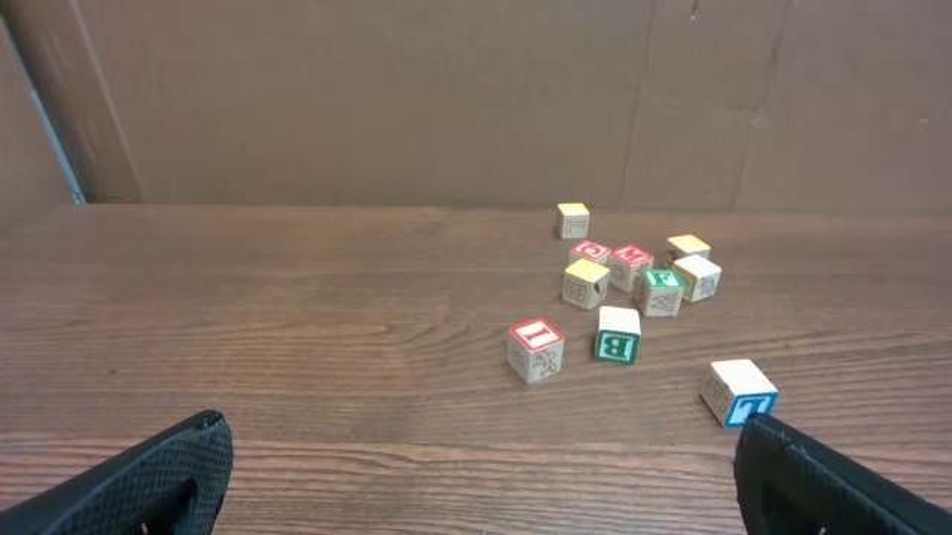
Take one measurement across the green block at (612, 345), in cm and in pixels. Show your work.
Actual span ~ 2.9 cm
Opposite edges: (597, 344), (637, 349)
Span in pixels = sqrt((637 - 597)**2 + (349 - 344)**2) = 40 px
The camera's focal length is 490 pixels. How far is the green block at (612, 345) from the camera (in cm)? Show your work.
Distance = focal length * actual span / span in pixels = 490 * 2.9 / 40 = 35.5 cm
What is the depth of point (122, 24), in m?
0.55
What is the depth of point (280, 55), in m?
0.55
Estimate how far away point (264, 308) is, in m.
0.42
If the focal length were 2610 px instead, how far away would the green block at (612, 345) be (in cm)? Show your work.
Distance = focal length * actual span / span in pixels = 2610 * 2.9 / 40 = 189.2 cm
